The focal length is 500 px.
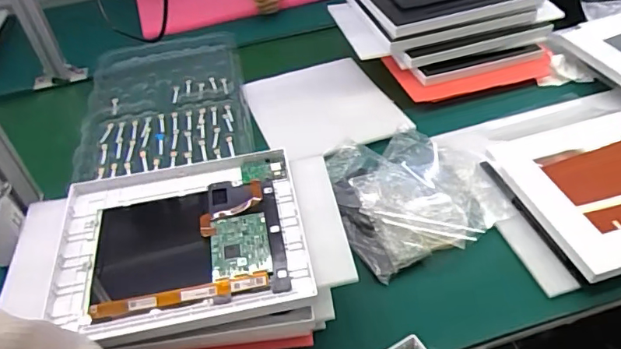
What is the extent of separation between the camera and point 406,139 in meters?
0.86

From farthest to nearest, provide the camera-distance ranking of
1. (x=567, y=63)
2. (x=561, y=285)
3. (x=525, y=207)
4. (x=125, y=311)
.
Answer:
(x=567, y=63) → (x=525, y=207) → (x=561, y=285) → (x=125, y=311)

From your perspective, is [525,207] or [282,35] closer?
[525,207]

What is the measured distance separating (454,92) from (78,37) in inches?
36.67

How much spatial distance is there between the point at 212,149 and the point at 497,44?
610 mm

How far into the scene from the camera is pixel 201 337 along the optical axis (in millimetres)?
577

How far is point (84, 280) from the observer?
2.088 feet

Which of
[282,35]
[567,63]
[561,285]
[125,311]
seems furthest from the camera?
[282,35]

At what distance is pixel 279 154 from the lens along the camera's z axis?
0.76m

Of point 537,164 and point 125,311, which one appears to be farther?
point 537,164

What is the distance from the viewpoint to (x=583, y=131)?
826 millimetres

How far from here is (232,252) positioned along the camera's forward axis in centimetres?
62.6

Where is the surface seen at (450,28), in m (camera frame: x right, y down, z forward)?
(0.277, -0.288, 0.997)

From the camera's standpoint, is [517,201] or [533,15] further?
[533,15]

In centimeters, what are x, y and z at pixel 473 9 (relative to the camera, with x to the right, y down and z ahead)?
(32.3, -32.7, 100.2)

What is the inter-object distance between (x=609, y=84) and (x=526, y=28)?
0.635 feet

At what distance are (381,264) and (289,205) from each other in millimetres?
155

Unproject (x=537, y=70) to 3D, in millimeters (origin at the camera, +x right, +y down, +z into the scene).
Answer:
(459, -210, 1021)

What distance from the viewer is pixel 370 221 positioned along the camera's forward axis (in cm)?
73.4

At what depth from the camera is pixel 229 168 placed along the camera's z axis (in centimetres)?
76.5

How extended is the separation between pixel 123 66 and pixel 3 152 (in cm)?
58.3

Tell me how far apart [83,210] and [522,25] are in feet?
2.92

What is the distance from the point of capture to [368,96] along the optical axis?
104.5 centimetres
